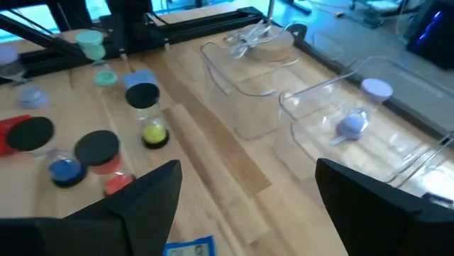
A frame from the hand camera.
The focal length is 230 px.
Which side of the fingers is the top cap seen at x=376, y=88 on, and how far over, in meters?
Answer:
Right: 0.210m.
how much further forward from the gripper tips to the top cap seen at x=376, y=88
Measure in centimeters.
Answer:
~25.1cm.
